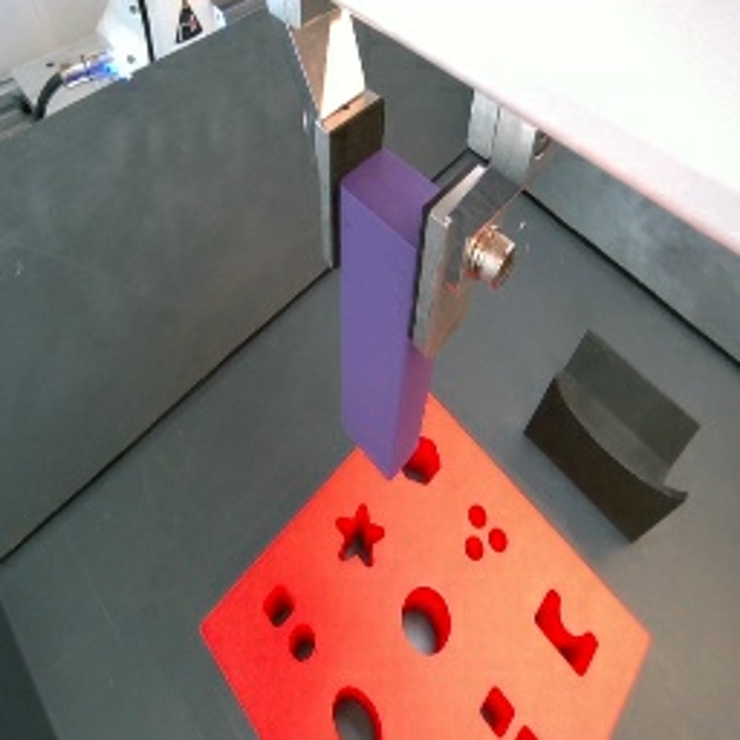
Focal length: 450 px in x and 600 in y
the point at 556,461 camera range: 43cm
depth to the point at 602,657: 31cm
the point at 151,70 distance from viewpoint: 40cm
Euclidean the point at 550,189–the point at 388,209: 51cm
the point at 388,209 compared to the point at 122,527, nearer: the point at 388,209
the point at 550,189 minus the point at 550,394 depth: 18cm
